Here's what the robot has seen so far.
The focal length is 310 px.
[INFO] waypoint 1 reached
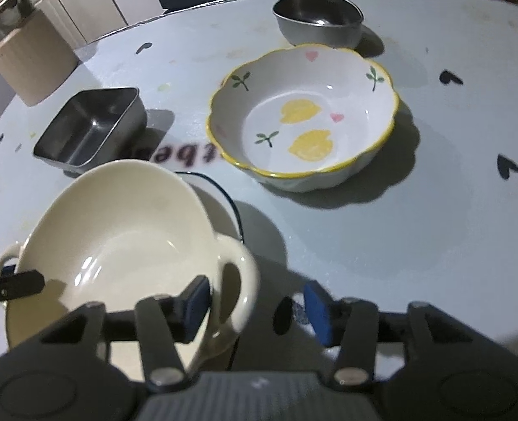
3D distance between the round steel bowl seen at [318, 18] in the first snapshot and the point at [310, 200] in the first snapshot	248 mm
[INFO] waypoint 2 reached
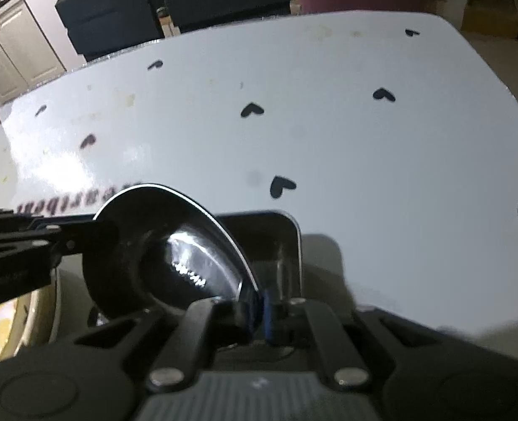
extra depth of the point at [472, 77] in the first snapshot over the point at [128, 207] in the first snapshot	46 mm
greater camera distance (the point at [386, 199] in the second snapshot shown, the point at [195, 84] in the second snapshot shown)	The point at [195, 84] in the second snapshot shown
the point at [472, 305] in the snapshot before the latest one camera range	162 mm
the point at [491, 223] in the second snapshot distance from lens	226 mm
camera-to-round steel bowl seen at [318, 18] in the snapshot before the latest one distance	323 mm
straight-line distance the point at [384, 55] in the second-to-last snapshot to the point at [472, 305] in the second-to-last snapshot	263 mm
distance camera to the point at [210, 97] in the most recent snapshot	365 mm
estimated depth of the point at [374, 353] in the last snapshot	67 mm
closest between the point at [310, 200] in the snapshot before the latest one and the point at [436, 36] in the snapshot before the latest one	The point at [310, 200] in the snapshot before the latest one
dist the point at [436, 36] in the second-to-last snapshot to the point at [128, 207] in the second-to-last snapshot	381 mm
